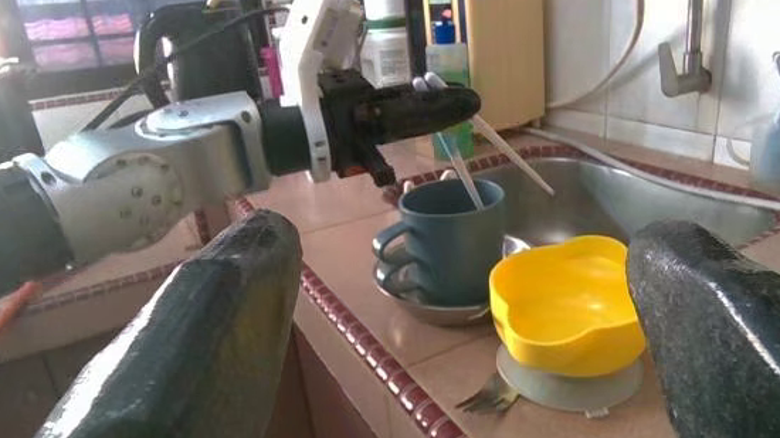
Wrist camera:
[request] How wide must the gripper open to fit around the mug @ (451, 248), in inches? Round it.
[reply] around 4 inches
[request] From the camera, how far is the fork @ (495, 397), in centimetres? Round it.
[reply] around 37 centimetres
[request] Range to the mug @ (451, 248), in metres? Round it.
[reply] around 0.43 metres
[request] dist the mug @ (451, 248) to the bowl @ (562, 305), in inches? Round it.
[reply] around 4 inches
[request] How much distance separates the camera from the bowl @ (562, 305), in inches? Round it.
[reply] around 16 inches
